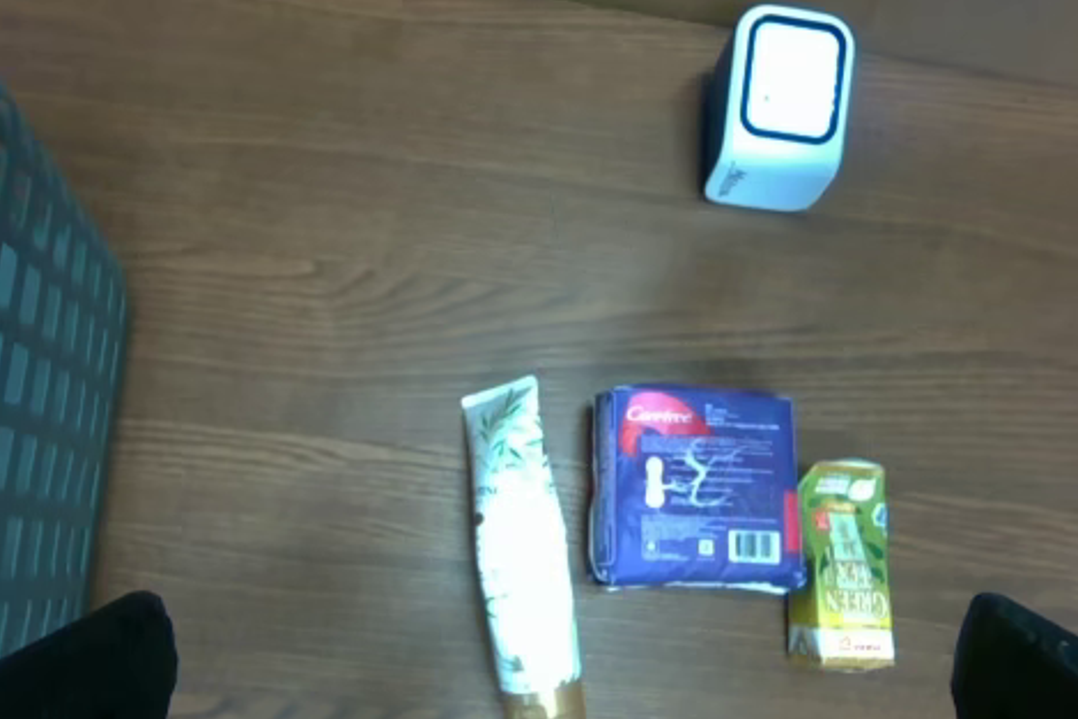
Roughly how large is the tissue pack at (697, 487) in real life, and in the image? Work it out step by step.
Actual span ≈ 12.6 cm
Edges: (595, 483), (795, 491)
Apparent span = √((795 - 595)² + (491 - 483)²) = 200 px
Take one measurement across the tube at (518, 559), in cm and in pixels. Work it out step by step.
Actual span ≈ 5.3 cm
Edges: (479, 564), (566, 554)
Apparent span = √((566 - 479)² + (564 - 554)²) = 88 px
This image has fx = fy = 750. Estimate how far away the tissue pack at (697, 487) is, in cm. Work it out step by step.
Depth = focal length × actual span / apparent span = 750 × 12.6 / 200 = 47.2 cm
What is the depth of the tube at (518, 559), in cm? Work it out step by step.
Depth = focal length × actual span / apparent span = 750 × 5.3 / 88 = 45.2 cm
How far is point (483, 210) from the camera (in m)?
0.55
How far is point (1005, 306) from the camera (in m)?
0.60
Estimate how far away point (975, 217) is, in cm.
61.5
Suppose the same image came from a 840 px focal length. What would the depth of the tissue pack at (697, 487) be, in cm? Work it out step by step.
Depth = focal length × actual span / apparent span = 840 × 12.6 / 200 = 52.9 cm
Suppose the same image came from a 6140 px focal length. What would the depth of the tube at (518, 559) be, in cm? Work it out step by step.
Depth = focal length × actual span / apparent span = 6140 × 5.3 / 88 = 369.8 cm
